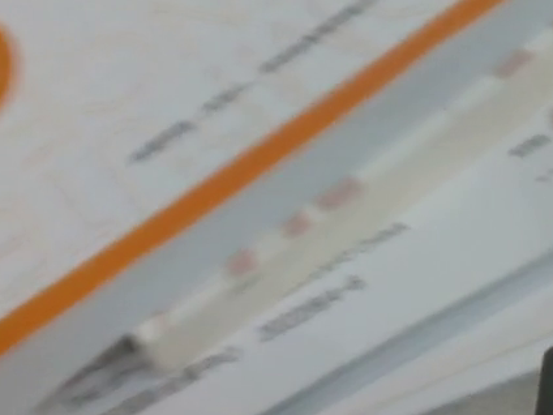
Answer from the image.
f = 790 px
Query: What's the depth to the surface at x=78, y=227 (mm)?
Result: 172 millimetres
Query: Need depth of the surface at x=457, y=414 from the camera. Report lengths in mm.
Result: 180 millimetres
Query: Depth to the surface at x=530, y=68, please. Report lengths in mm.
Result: 194 millimetres
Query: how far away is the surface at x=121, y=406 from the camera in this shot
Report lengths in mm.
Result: 185 millimetres
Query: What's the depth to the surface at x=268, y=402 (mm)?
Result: 181 millimetres
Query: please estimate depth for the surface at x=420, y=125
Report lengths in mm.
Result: 189 millimetres
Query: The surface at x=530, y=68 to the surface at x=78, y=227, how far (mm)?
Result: 114 millimetres
